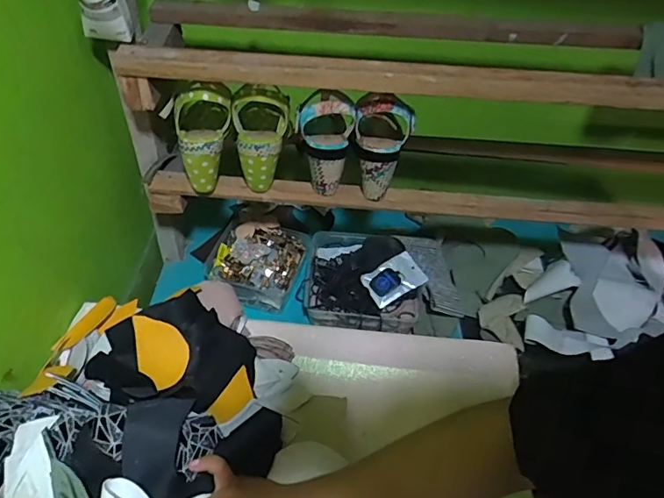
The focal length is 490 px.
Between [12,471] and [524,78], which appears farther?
[524,78]

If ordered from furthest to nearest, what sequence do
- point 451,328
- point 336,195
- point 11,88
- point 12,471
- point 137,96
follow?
point 451,328 → point 336,195 → point 137,96 → point 11,88 → point 12,471

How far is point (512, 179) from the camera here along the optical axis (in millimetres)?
1050

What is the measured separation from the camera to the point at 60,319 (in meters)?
0.650

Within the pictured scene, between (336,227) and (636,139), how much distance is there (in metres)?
0.580

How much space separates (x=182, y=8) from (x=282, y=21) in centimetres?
14.7

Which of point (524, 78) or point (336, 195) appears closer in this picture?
point (524, 78)

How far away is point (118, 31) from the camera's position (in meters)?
0.583

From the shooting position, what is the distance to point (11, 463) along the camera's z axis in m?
0.418

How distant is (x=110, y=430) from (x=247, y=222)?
56.6 cm

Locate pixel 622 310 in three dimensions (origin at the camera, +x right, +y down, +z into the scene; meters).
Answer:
(0.478, 0.103, 0.846)

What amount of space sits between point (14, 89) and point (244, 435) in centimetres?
46.3

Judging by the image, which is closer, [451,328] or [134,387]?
[134,387]

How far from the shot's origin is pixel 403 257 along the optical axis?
0.870m

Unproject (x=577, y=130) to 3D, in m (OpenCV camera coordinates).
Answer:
(0.443, -0.215, 0.921)

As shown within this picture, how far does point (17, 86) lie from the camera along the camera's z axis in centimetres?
53.8

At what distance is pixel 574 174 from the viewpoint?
40.56 inches

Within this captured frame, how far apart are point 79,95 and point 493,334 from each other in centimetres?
73.5

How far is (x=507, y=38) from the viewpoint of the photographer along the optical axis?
2.231ft

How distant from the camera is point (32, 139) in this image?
0.574 meters

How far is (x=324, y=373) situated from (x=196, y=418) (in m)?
0.232

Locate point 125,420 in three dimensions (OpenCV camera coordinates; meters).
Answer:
(-0.181, 0.151, 0.416)

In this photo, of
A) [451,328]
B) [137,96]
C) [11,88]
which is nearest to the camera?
[11,88]
